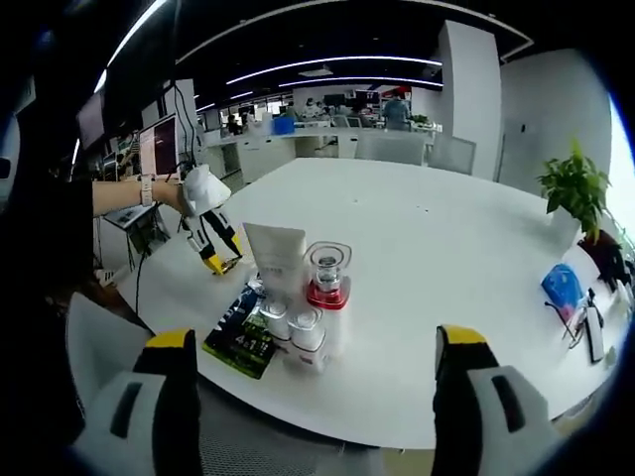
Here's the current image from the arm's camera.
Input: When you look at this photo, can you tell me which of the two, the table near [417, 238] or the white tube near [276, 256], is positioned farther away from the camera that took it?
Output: the table
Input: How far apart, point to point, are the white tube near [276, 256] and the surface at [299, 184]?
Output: about 66.3 centimetres
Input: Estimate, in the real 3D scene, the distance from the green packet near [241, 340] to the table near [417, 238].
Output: about 42.2 centimetres
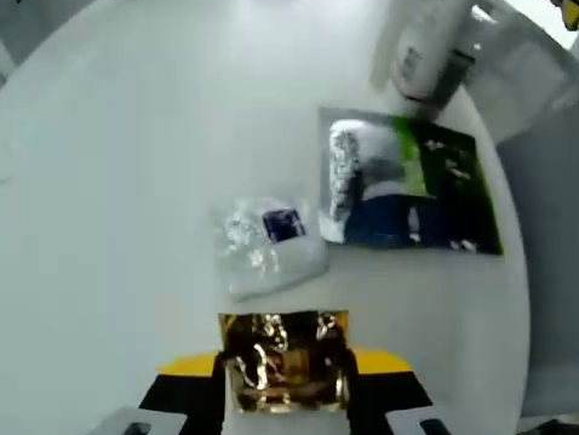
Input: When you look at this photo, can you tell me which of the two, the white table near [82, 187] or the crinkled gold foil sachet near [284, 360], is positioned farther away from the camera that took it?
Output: the white table
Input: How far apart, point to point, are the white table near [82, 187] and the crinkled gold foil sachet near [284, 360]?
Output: about 20.7 centimetres
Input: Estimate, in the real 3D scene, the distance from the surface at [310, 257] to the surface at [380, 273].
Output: about 4.5 centimetres
